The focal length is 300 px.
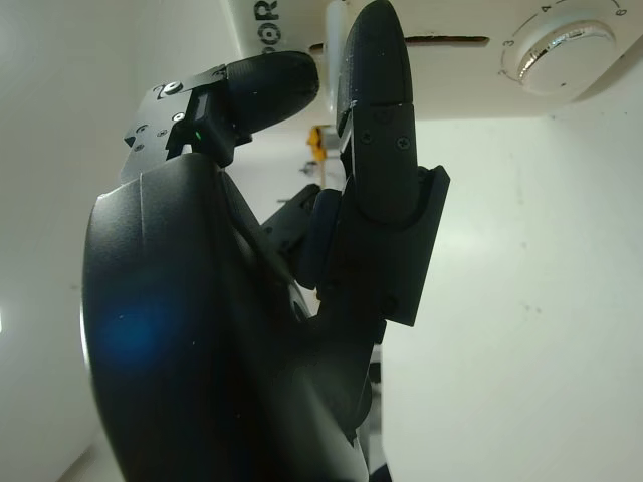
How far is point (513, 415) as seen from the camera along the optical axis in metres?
0.218

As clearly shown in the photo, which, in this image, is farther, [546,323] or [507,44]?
[546,323]

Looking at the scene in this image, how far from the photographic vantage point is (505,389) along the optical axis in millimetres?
228

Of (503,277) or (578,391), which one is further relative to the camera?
(503,277)

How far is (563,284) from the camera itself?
169 mm

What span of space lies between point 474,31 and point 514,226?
0.149 meters

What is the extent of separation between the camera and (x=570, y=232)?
0.532 feet

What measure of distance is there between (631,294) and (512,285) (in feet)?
0.273

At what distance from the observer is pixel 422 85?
0.421 feet

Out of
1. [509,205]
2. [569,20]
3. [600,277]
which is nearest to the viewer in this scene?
[569,20]

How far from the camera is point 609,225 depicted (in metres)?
0.140

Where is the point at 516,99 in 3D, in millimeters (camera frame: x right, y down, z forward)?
(94, -61, 136)

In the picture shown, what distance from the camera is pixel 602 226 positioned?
14.3 cm

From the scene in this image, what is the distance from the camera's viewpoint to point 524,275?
20.1 centimetres

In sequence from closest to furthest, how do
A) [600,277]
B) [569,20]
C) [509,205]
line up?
[569,20]
[600,277]
[509,205]

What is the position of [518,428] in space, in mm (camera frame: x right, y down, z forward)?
(149, 142, 214)

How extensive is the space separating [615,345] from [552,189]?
87 millimetres

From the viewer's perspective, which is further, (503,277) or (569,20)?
(503,277)

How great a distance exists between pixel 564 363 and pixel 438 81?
0.569 feet

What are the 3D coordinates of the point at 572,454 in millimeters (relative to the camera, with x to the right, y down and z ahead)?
(149, 128, 166)

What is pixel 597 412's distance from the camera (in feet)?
0.491

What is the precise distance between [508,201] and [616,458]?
15.3 centimetres

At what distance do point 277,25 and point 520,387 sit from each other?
265 millimetres
